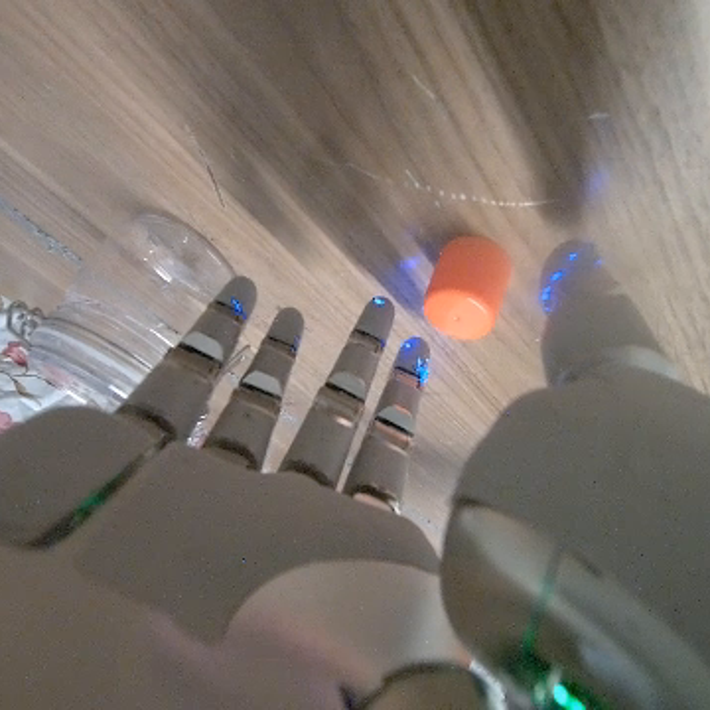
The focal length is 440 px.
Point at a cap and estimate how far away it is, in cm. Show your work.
Position in the image: (460, 288)
Opposite edges: (433, 275), (504, 299)
Span in pixels = √((504 − 433)² + (299 − 275)²) = 75 px
Actual span ≈ 2.5 cm
Distance from the camera = focal length × actual span ÷ span in pixels = 440 × 2.5 ÷ 75 = 14.7 cm
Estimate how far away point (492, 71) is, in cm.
11.1
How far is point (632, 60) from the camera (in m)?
0.098
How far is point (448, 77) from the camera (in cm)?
11.7
